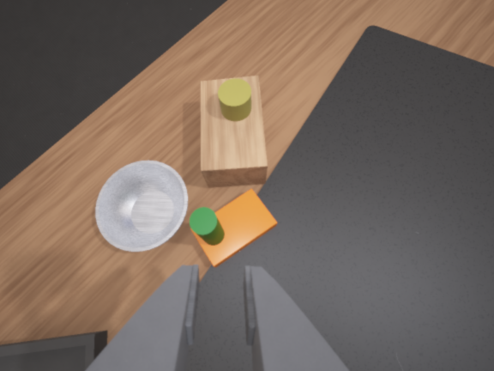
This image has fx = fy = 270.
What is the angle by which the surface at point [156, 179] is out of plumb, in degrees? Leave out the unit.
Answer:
38
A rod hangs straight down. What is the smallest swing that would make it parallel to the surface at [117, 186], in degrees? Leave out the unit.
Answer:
22
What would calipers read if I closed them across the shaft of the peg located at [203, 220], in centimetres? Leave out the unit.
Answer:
2.1
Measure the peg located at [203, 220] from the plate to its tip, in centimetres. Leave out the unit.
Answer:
5.6
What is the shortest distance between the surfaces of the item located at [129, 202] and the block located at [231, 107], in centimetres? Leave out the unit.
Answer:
1.9
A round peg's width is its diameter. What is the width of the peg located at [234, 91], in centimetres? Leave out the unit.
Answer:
3.0
